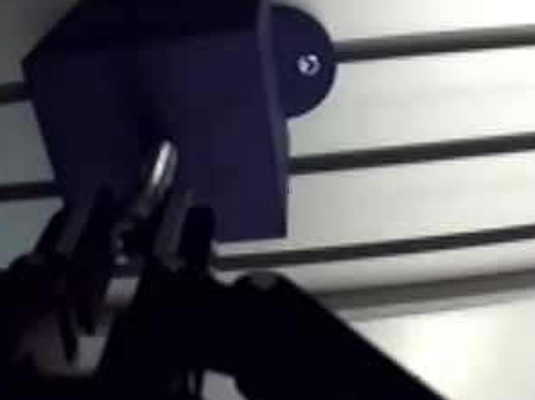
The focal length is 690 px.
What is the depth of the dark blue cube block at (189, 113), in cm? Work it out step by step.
True span ≈ 7.7 cm
Endpoints: (42, 133), (278, 102)
Span in the image = √((278 − 42)² + (133 − 102)²) = 238 px
Depth = focal length × true span / span in the image = 690 × 7.7 / 238 = 22.3 cm
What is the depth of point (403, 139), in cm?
29.1
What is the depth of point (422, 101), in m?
0.283
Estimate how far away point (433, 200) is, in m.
0.306
